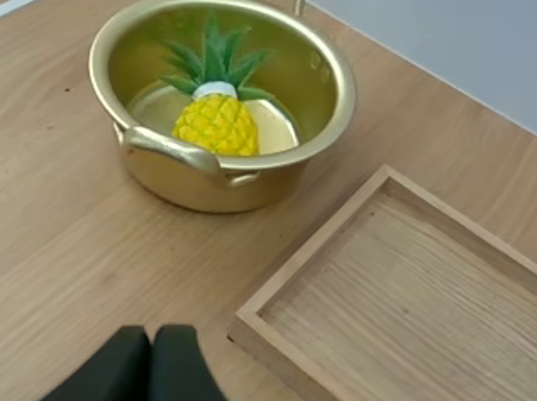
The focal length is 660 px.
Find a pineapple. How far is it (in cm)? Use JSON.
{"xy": [215, 122], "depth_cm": 39.2}
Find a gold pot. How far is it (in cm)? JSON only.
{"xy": [310, 76], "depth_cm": 45.0}
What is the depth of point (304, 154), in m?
0.363
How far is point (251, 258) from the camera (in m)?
0.400
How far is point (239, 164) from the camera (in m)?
0.355
